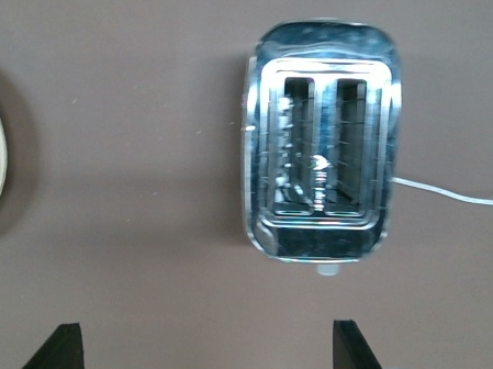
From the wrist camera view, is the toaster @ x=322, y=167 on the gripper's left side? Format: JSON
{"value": false}
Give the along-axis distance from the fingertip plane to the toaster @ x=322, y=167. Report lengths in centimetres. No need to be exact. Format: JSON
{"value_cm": 28}
